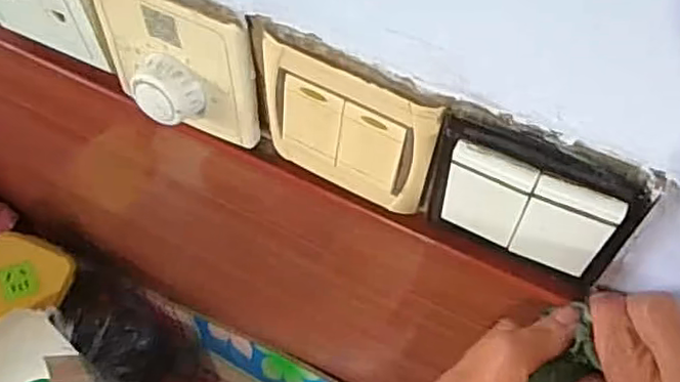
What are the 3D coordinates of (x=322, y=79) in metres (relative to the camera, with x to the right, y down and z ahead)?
(-0.007, -0.047, 0.267)

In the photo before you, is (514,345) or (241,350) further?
(241,350)

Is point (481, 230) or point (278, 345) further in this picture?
point (278, 345)

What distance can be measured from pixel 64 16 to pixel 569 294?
29.1cm

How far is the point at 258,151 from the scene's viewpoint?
342mm

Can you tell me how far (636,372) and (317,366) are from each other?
0.42 m

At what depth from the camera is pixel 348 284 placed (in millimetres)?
440

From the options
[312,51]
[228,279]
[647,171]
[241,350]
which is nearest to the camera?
[647,171]

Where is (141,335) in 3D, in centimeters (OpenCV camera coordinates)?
(-22.5, 16.4, 72.7)

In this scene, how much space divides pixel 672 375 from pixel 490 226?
95mm

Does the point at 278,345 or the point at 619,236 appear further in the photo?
the point at 278,345

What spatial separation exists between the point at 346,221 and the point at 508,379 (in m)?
0.13

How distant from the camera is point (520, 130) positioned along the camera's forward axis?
242 mm

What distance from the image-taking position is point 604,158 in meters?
0.23

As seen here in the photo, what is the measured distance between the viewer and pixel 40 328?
64.5 centimetres

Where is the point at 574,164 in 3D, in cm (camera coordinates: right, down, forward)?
(8.9, -1.0, 23.8)

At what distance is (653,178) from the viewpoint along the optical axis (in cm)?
22.7

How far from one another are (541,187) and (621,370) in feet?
0.27

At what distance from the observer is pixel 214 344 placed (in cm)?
72.5

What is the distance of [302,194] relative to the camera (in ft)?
1.15

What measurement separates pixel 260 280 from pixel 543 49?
407mm

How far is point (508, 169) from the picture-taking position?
0.821 feet

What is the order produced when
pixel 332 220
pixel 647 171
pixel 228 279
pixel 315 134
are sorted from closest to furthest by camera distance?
pixel 647 171, pixel 315 134, pixel 332 220, pixel 228 279
